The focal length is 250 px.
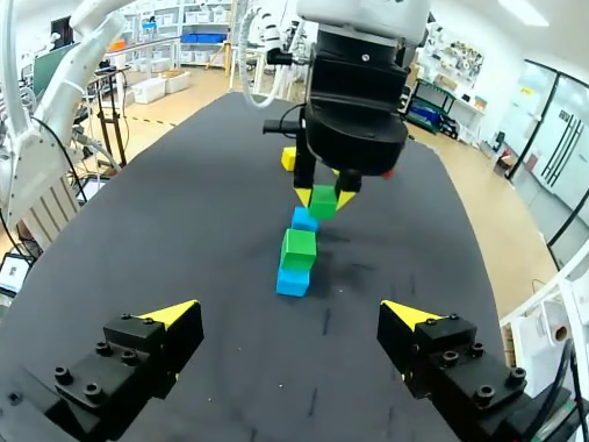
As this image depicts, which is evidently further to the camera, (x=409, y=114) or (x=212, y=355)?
(x=409, y=114)

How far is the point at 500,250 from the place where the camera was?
1.580m

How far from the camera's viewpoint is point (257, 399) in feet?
0.580

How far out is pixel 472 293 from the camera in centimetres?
29.9

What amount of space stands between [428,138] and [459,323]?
357.3 cm

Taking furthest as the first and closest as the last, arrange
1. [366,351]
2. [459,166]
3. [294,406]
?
[459,166], [366,351], [294,406]

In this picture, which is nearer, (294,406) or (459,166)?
(294,406)

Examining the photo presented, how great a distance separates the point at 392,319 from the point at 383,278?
226 mm

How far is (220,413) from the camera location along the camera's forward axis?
0.523ft

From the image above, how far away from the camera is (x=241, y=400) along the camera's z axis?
17.3 cm

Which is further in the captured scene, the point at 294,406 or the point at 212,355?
the point at 212,355

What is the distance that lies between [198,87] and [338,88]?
3370 millimetres

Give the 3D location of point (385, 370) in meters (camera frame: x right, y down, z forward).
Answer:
(0.095, 0.158, 0.212)

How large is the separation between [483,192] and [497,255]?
108.1cm

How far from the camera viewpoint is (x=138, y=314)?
20.5 centimetres

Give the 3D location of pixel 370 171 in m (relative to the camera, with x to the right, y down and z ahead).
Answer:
(0.048, -0.032, 0.151)

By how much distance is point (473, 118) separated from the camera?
321.9 centimetres

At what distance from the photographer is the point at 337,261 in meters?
0.306

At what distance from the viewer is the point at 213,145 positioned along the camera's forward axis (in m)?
0.442

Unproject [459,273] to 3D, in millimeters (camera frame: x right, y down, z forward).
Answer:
(264, 86, 324)

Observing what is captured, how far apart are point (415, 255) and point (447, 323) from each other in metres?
0.299

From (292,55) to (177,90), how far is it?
10.834 ft

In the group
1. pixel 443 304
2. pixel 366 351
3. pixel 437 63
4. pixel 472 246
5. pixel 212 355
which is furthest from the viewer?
pixel 437 63
